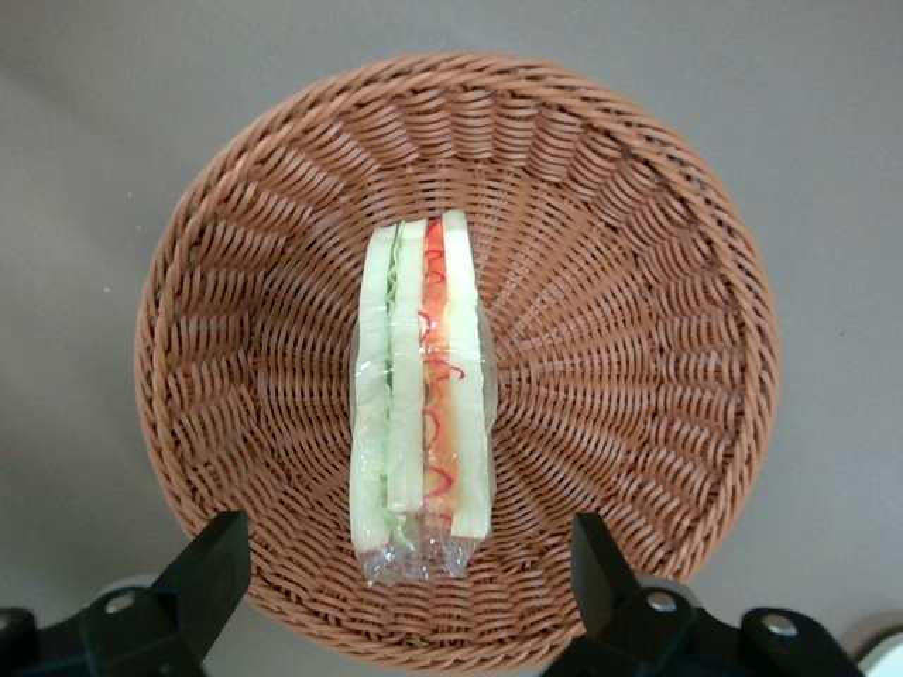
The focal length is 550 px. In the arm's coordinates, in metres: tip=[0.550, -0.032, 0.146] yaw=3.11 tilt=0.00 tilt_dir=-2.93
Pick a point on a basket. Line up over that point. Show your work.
Basket: pixel (648, 353)
Where the gripper would land: (418, 495)
Error right in the image ~ 0.115 m
Error up in the image ~ 0.027 m
Image right, in the arm's axes = (cos(yaw), sin(yaw)) = (cos(3.11), sin(3.11)) = (-1.000, 0.032)
Image up, in the arm's axes = (-sin(yaw), cos(yaw)) = (-0.032, -1.000)
Move = error right * image right + error up * image up = 0.115 * (-1.000, 0.032) + 0.027 * (-0.032, -1.000) = (-0.116, -0.023) m
New position = tip + move = (0.550, -0.032) + (-0.116, -0.023) = (0.434, -0.055) m
Distance to move = sqrt((-0.116)**2 + (-0.023)**2) = 0.118 m
Lined up before moving (within 0.02 m)? 0.118 >= 0.02, so no
